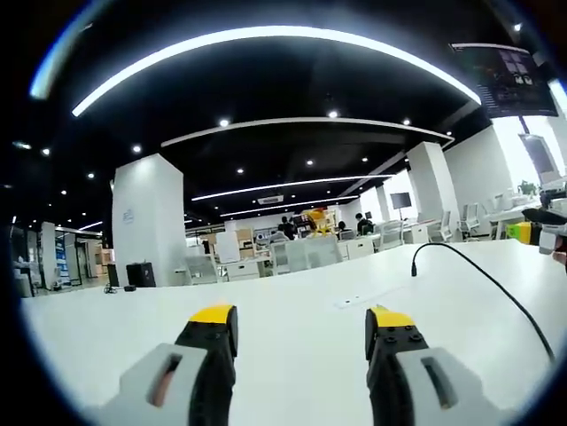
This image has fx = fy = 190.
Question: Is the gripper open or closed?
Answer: It is open.

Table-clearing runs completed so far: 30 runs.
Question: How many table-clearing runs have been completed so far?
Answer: 30 runs have been completed so far.

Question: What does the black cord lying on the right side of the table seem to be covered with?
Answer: It seems to be covered in flexible plastic or rubber.

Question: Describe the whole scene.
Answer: A gripper with yellow-topped fingers is held over a white tabletop in a large open-plan office. Desks, chairs, monitors and a few people are in the background, along with thick white pillars. The ceiling is dark, with long strip lights and small spotlights.

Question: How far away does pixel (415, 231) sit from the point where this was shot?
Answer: 2.59 metres

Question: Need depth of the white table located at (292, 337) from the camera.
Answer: 0.29 metres

